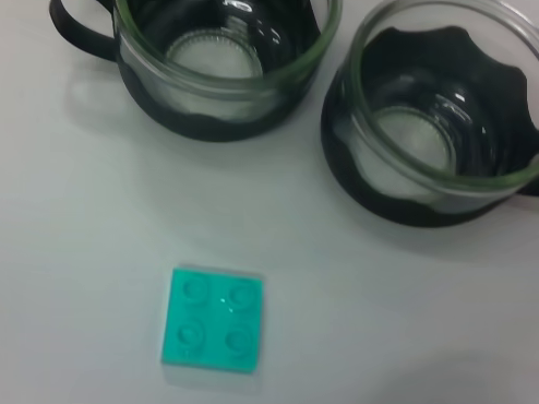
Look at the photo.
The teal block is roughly 3.3 cm across.
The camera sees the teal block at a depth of 22.4 cm.
